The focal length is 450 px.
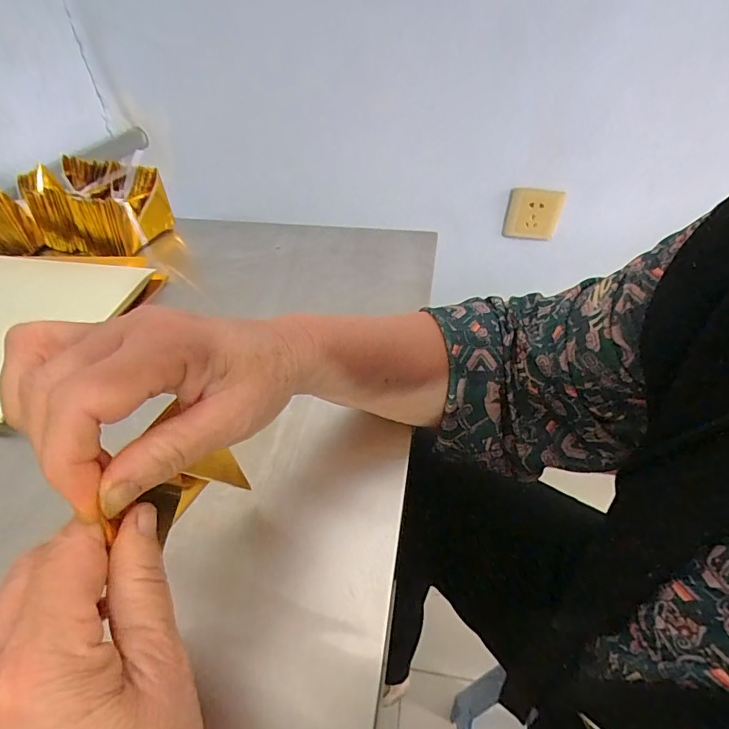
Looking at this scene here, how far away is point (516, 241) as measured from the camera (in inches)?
31.99

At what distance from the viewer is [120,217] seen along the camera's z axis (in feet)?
1.633

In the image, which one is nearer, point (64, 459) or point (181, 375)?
point (64, 459)

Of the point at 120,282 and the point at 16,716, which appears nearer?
the point at 16,716

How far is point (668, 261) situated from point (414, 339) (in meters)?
0.152

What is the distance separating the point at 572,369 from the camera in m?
0.298

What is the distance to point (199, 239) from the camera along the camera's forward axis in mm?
578

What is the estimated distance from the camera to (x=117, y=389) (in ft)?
0.545

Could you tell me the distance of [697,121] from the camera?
67.6cm

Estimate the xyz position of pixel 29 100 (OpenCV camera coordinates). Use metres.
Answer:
(-0.510, -0.402, 0.687)

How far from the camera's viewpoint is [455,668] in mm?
847

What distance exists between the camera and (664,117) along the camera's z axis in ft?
2.189

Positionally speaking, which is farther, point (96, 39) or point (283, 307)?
point (96, 39)

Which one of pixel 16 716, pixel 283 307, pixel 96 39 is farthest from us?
pixel 96 39

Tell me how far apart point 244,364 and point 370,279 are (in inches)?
11.83

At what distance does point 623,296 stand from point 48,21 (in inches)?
32.99

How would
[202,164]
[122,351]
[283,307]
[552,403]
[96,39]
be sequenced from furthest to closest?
[202,164] > [96,39] > [283,307] > [552,403] > [122,351]

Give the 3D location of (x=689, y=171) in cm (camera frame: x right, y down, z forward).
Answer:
(52.2, -31.1, 72.5)

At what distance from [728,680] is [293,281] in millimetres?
437

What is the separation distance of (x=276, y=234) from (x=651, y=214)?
647 mm

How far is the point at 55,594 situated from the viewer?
146 mm

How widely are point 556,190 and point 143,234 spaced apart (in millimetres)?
626

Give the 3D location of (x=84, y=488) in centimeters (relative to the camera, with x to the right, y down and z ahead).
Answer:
(-10.1, 4.5, 16.4)
